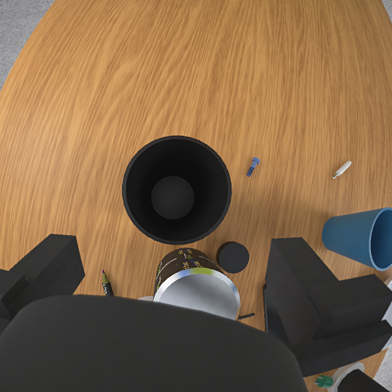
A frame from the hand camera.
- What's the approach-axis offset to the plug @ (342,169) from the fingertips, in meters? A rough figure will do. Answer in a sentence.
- In the gripper's forward direction, the gap from the tips to the plug @ (342,169) measures 0.23 m.
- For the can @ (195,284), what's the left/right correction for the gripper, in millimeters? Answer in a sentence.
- The side offset from the fingertips to the can @ (195,284) works out to 10 mm right.
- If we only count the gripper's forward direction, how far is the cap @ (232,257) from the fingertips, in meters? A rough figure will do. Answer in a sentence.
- In the gripper's forward direction, the gap from the tips to the cap @ (232,257) measures 0.16 m.
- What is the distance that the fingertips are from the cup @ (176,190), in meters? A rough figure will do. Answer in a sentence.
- The cup @ (176,190) lies roughly 0.19 m from the fingertips.
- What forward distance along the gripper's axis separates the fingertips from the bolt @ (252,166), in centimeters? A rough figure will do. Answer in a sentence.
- The approach depth from the fingertips to the bolt @ (252,166) is about 21 cm.
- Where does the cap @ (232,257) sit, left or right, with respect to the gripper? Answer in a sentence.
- To center on the cap @ (232,257), the arm must translate right.
